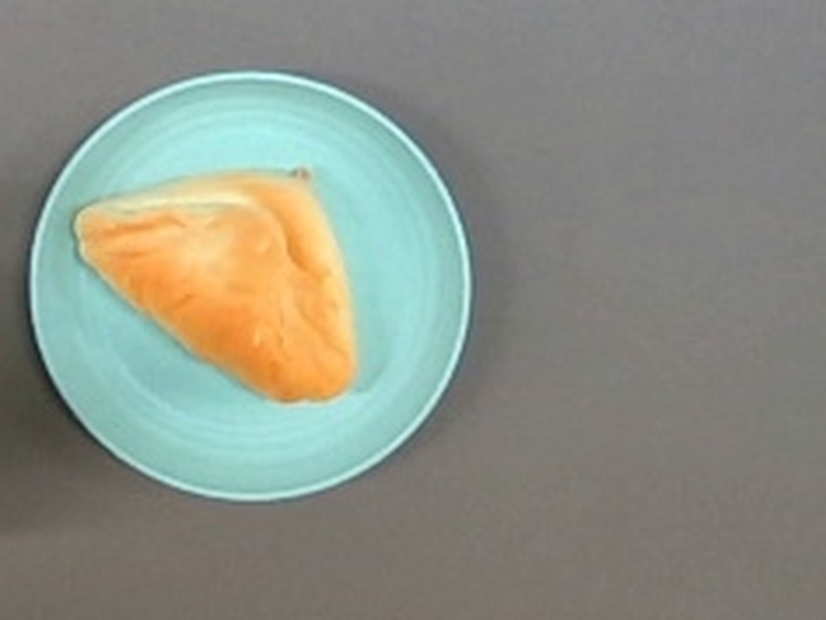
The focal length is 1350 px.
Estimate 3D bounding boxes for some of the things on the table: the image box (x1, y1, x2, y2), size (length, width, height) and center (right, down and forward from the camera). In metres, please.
light green plate: [28, 74, 469, 501]; [0.197, 0.195, 0.019]; [-0.076, -0.010, 0.624] m

